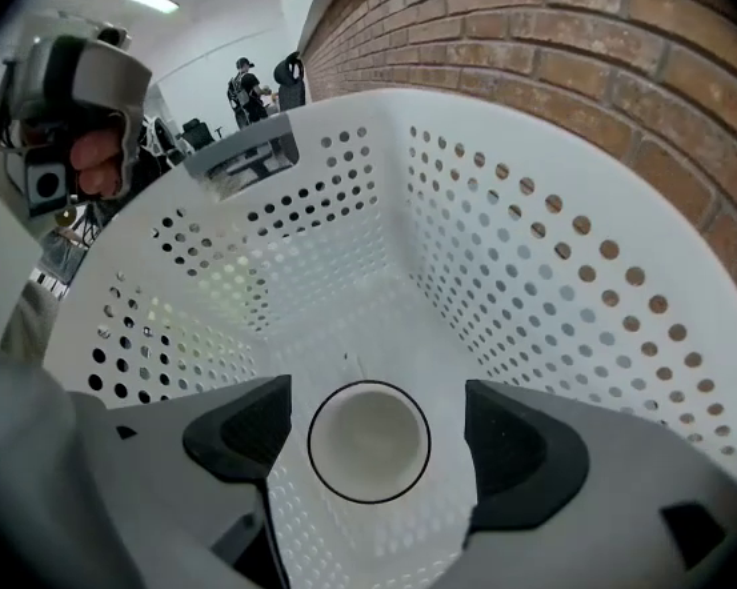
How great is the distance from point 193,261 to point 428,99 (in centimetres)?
21.6

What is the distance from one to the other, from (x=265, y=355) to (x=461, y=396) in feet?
0.743

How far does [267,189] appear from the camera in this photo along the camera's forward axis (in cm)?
13.5

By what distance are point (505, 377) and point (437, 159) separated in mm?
194

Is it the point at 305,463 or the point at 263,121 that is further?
the point at 305,463

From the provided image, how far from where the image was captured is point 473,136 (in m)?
0.086

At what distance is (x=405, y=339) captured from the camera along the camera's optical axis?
0.226m

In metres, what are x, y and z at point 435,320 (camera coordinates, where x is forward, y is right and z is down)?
(0.230, 0.078, 0.031)

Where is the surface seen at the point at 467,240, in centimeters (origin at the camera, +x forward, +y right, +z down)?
(13.4, 7.2, -3.9)

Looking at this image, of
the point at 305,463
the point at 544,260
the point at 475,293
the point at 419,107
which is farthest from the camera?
the point at 305,463

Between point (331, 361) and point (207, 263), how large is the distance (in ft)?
0.518

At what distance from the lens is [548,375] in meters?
0.107

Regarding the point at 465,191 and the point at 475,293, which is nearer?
the point at 465,191

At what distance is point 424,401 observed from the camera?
0.644ft

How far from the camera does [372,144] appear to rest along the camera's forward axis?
5.53 inches

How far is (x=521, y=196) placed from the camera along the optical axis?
80 mm

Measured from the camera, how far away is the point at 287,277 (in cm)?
20.0

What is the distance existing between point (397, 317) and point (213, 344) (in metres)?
0.196

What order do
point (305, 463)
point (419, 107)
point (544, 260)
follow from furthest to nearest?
point (305, 463), point (419, 107), point (544, 260)

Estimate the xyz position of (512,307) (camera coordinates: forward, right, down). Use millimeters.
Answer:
(120, 98, 10)

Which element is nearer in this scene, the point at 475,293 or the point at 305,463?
the point at 475,293

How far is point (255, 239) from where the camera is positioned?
157 mm

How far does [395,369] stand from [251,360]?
159 millimetres
